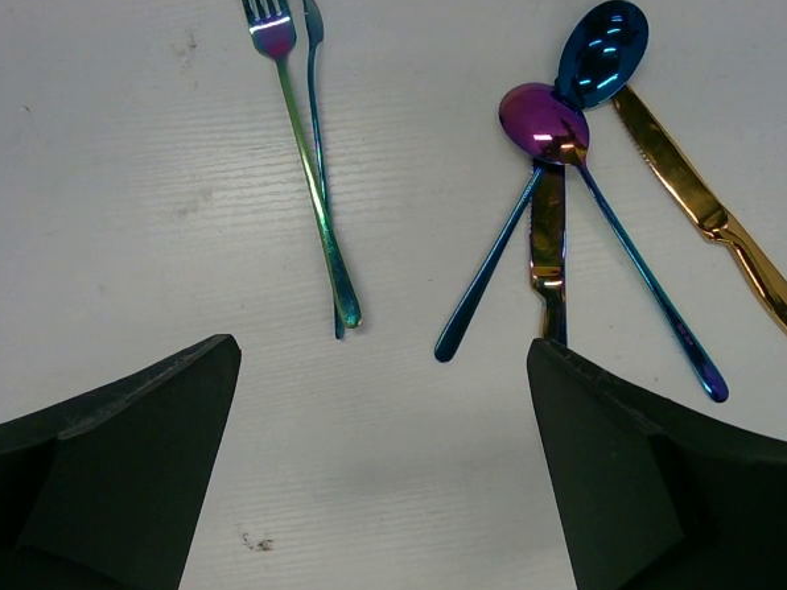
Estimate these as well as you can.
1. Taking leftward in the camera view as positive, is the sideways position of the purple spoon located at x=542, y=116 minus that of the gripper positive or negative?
negative
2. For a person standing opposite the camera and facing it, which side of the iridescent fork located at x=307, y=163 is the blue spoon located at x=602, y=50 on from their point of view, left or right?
left
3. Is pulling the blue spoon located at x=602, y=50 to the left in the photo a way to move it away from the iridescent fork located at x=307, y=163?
no
